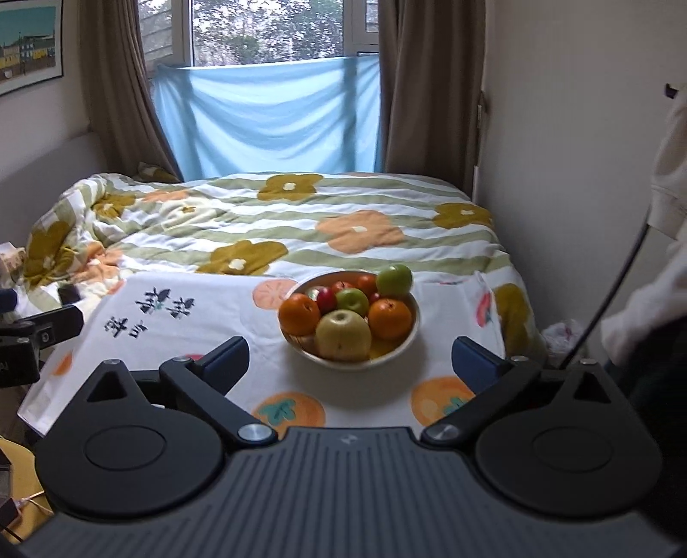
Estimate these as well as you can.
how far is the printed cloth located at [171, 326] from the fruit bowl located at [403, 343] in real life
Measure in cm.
36.6
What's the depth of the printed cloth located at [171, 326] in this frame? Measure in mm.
461
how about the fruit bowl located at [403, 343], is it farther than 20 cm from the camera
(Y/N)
Y
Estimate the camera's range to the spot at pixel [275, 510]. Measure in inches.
1.5
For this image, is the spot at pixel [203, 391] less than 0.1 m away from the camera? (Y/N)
Y
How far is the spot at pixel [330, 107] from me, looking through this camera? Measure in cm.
158.3
